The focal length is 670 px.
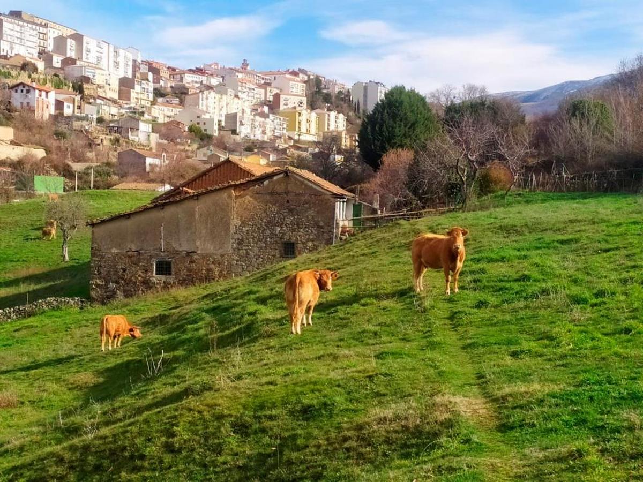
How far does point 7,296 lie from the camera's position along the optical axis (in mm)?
35812

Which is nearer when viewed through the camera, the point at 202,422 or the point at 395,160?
the point at 202,422

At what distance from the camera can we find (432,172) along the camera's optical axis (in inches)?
1708

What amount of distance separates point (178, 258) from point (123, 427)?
844 inches

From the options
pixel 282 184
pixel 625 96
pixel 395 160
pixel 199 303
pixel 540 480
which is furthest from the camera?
pixel 625 96

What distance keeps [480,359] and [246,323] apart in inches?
303

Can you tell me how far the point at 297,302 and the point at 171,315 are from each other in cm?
999

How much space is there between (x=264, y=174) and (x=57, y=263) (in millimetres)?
18301

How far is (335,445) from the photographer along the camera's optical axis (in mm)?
9188

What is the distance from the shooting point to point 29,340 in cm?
2503

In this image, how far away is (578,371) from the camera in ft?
33.8

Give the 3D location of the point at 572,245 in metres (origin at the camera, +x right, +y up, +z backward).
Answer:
(7.49, -0.14, -19.88)

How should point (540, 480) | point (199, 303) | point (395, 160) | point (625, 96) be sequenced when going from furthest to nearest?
1. point (625, 96)
2. point (395, 160)
3. point (199, 303)
4. point (540, 480)

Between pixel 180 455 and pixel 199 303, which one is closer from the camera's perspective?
pixel 180 455

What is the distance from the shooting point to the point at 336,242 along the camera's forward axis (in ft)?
107

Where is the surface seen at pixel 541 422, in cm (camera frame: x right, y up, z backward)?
(286, -236, -865)

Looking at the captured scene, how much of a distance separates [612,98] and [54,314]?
1926 inches

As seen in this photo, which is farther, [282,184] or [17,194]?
[17,194]

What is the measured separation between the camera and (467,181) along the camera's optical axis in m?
40.8

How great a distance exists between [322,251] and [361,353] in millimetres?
17226

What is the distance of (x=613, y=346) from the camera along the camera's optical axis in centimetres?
1126

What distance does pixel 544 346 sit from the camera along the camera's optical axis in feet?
38.5

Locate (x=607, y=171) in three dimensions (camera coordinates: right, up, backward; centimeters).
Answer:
(1680, 410, -3909)
